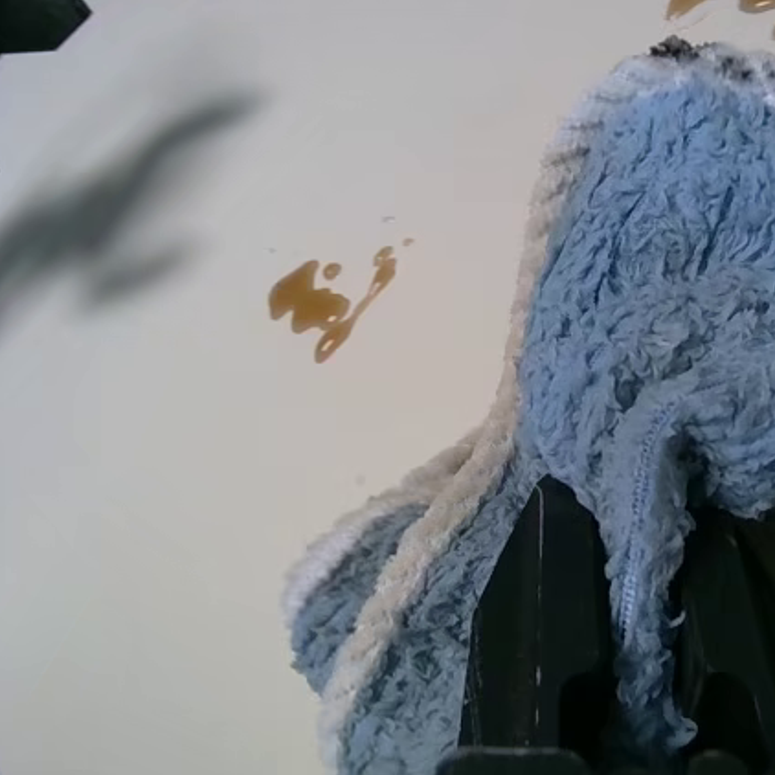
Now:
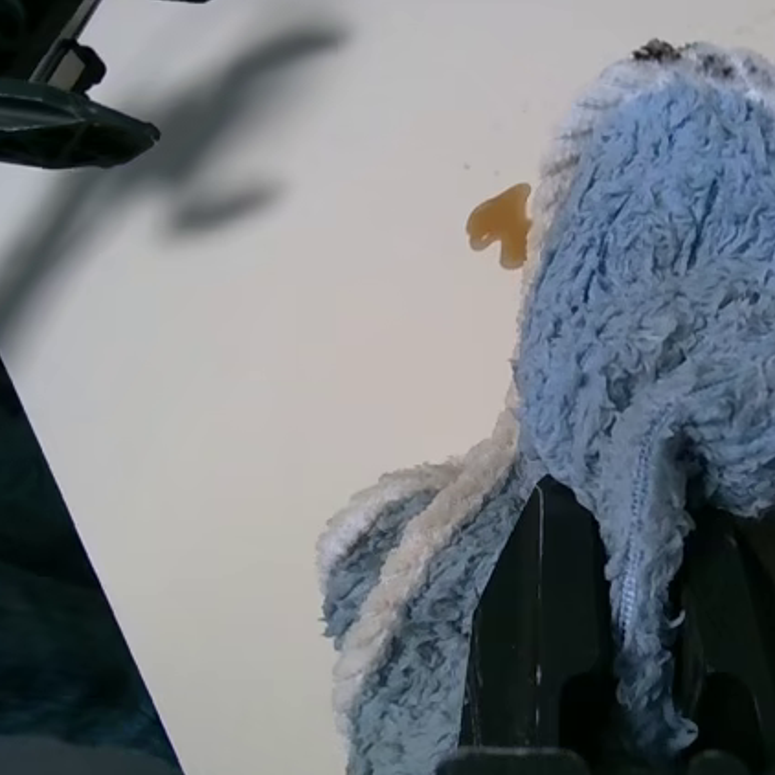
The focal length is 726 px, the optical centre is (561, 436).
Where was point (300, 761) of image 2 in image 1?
out of view
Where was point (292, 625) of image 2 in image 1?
[136, 661]
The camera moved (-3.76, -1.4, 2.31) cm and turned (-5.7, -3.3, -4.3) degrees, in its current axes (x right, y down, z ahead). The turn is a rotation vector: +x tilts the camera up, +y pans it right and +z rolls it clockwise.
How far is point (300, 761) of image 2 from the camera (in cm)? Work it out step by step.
In image 1: out of view, so can't triangulate
Estimated depth ≈ 15.5 cm
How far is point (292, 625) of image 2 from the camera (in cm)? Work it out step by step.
In image 1: (136, 661)
Lens distortion: small
Corrected for the turn = (136, 661) rotated by (5.7, 3.3, 4.3) degrees = (187, 549)
Disparity in x = 187 - 292 = -105 px
Pixels from centre = 187 - 561 = -374 px
Depth = (focal length × move right - pixels from centre × move ahead) / disparity = (726 × (-3.76) - (-374) × 2.31) / (-105) = (-2729.76 - (-863.94)) / (-105) = -1865.82 / (-105) = 17.8 cm
